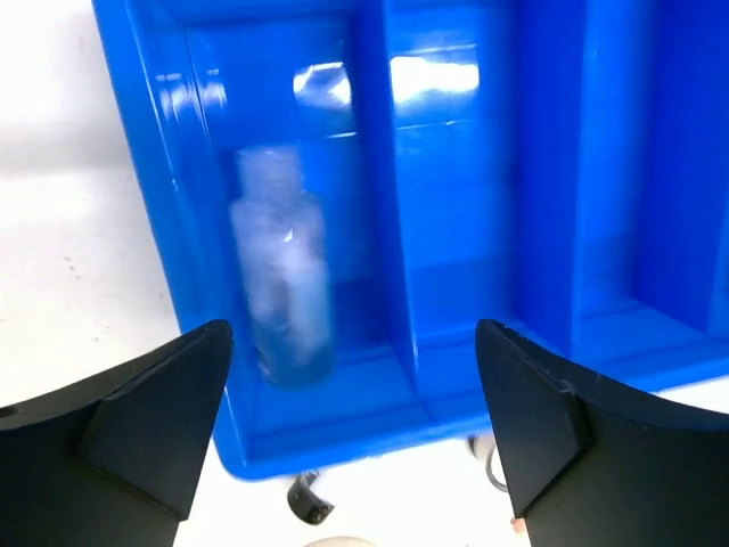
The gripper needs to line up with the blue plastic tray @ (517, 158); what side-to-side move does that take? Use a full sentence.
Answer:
The lateral shift required before the jaws line up with the blue plastic tray is 3.5 in to the right.
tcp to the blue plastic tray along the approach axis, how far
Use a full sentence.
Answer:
In the gripper's forward direction, the gap from the tips to the blue plastic tray measures 4.8 in.
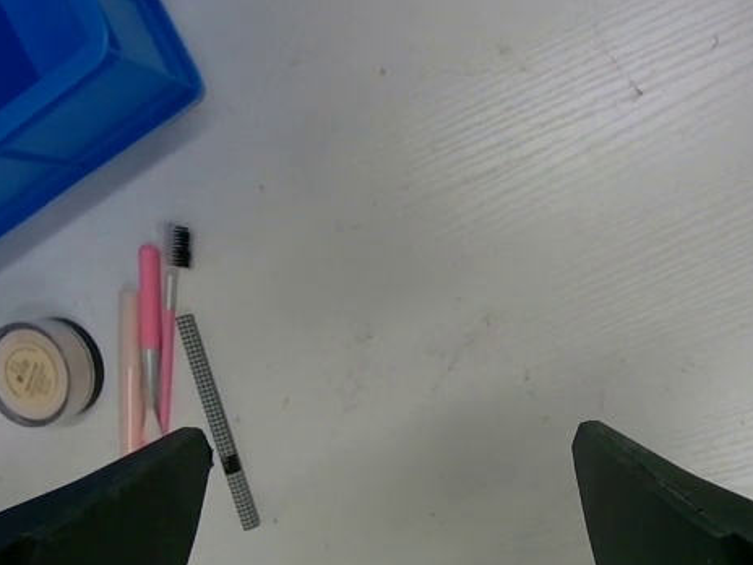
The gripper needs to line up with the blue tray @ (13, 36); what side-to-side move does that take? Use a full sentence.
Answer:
The lateral shift required before the jaws line up with the blue tray is 8.3 in to the left.
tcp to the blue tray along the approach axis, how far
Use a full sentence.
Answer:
In the gripper's forward direction, the gap from the tips to the blue tray measures 10.9 in.
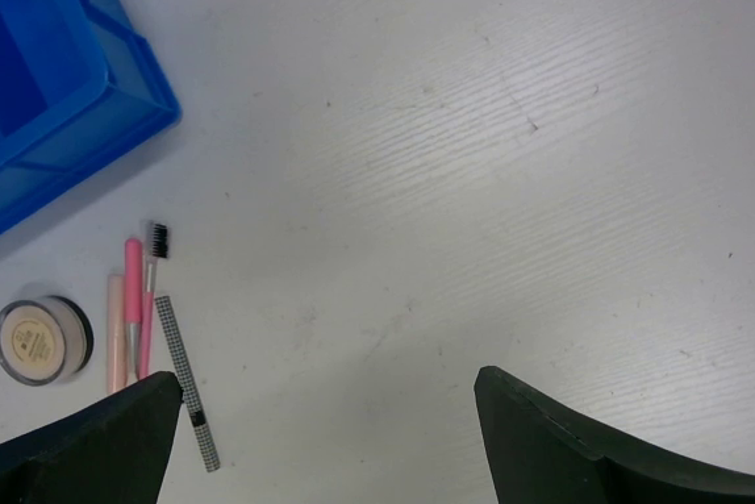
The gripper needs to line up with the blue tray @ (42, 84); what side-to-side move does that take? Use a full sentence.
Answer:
The lateral shift required before the jaws line up with the blue tray is 7.7 in to the left.
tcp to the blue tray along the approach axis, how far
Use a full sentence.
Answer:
In the gripper's forward direction, the gap from the tips to the blue tray measures 10.1 in.
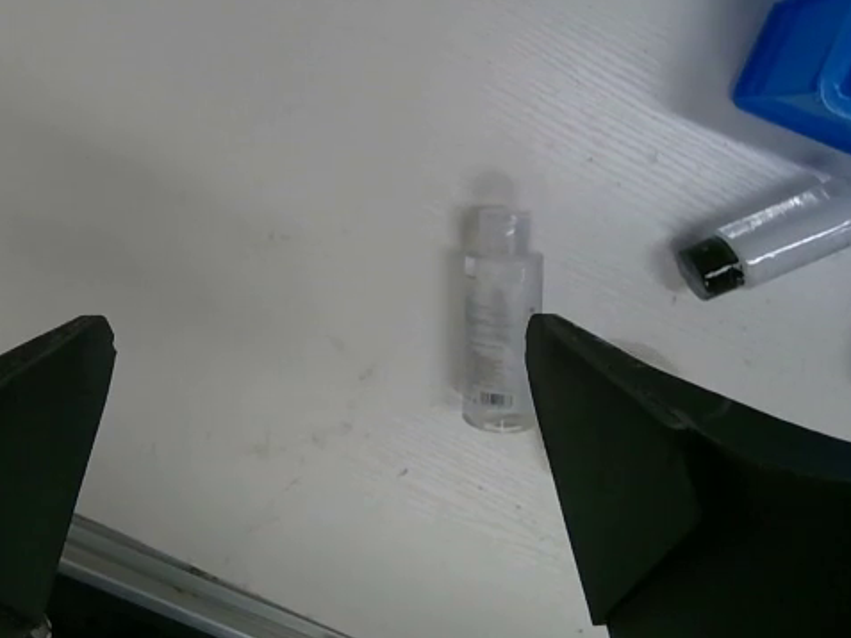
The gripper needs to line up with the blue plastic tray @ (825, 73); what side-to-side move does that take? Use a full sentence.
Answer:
The lateral shift required before the jaws line up with the blue plastic tray is 8.2 in to the right.
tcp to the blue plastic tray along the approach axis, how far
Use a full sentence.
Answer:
In the gripper's forward direction, the gap from the tips to the blue plastic tray measures 6.2 in.
